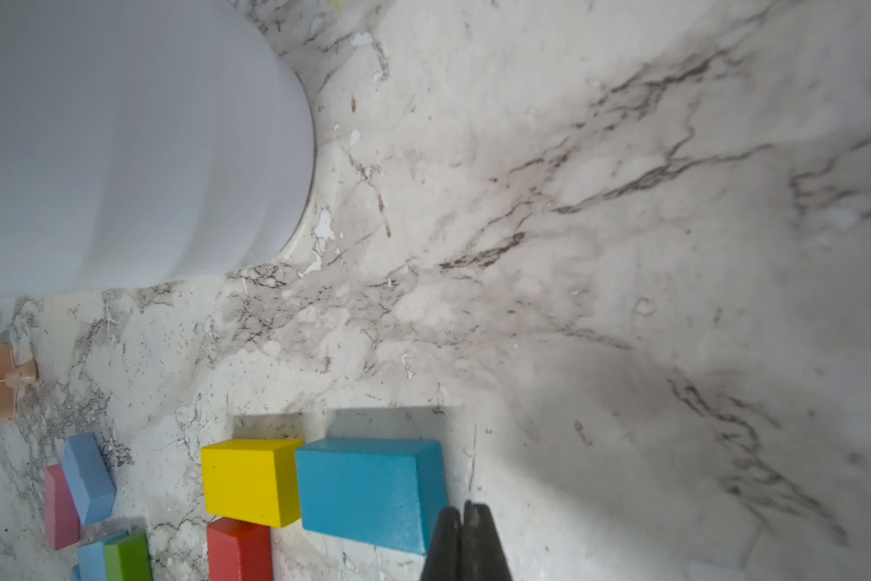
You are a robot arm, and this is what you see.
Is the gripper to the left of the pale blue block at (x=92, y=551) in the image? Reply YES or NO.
NO
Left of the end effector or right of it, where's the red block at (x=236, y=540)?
Left
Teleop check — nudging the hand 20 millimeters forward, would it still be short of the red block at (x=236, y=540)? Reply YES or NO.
YES
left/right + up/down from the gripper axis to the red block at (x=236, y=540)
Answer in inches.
Left 3.9 inches, then down 2.6 inches
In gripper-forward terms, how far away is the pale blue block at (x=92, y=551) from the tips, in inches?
3.9 inches
